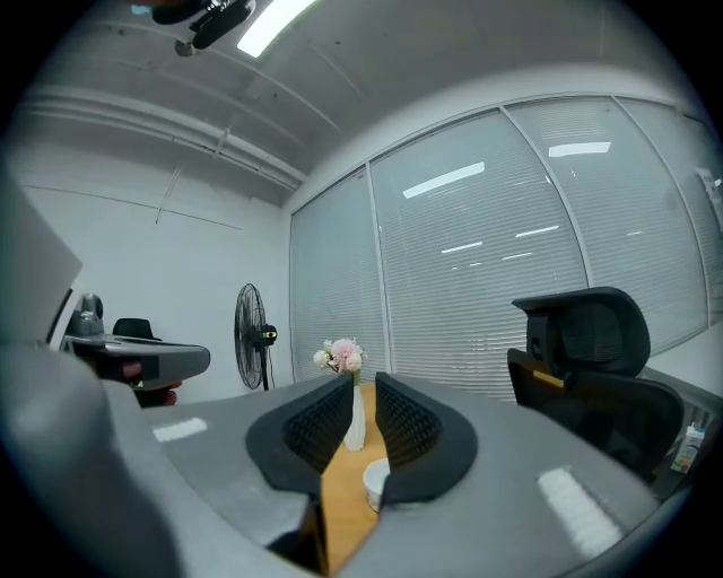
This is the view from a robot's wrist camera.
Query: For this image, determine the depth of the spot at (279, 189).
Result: About 208.6 cm.
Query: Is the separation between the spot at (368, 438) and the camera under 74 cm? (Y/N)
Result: Y.
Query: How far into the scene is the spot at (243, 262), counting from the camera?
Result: About 155.9 cm.
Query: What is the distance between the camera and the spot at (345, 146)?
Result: About 145.5 cm.
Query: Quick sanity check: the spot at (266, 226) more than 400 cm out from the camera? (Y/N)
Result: N.
